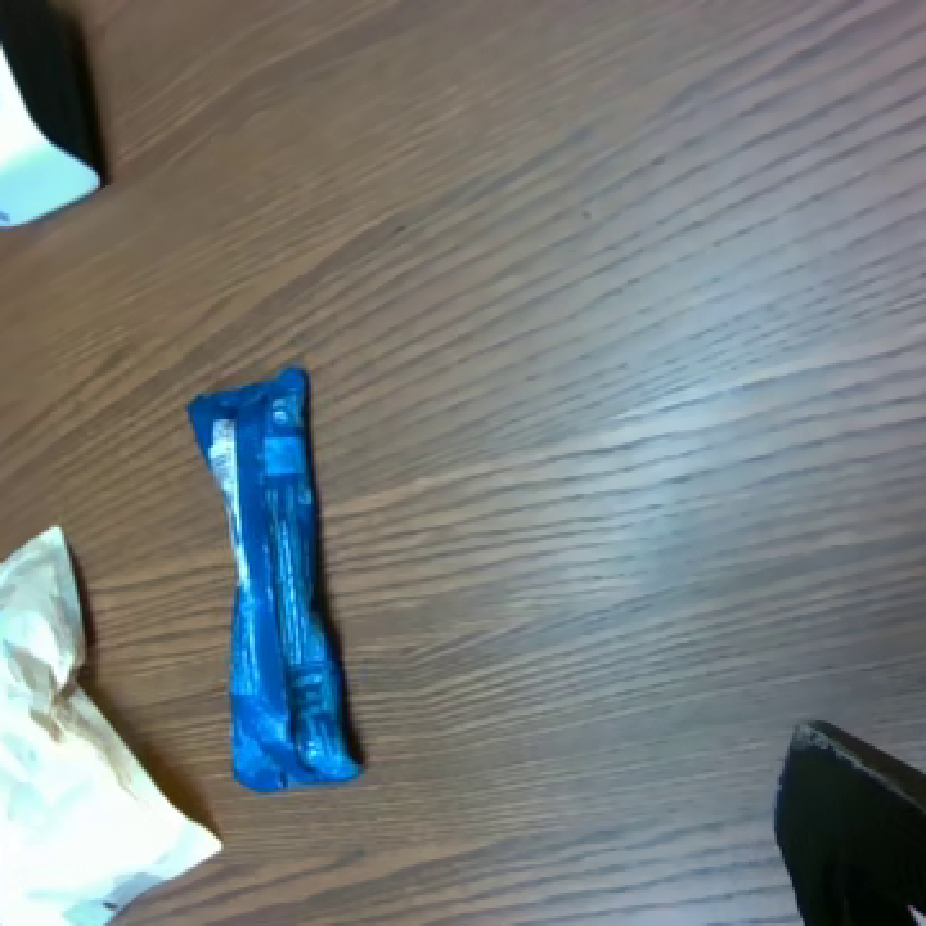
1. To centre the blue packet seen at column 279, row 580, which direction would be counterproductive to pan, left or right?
Right
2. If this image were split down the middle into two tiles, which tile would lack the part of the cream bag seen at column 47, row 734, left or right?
Right
